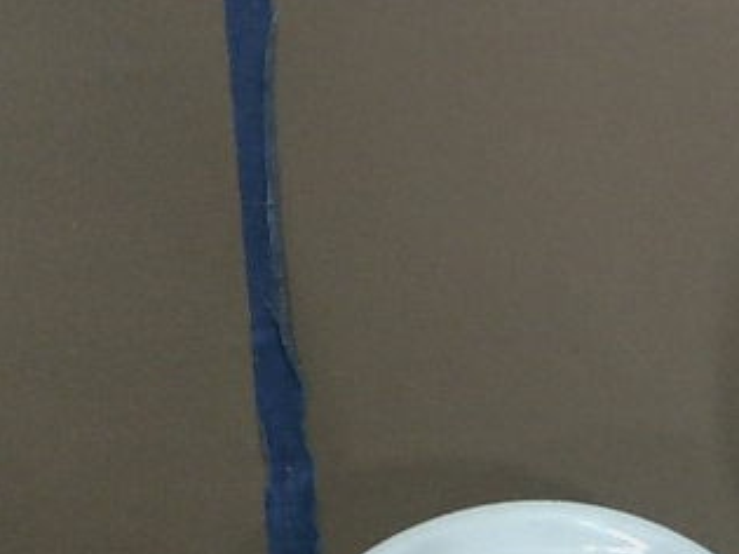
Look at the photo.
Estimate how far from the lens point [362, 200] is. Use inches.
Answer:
8.5 in.
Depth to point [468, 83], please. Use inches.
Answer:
8.7 in.
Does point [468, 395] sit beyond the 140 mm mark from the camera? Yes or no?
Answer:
Yes.
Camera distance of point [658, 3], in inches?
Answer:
8.7 in.
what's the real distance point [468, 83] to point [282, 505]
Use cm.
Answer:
9.1 cm.
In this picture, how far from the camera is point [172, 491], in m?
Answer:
0.210 m.
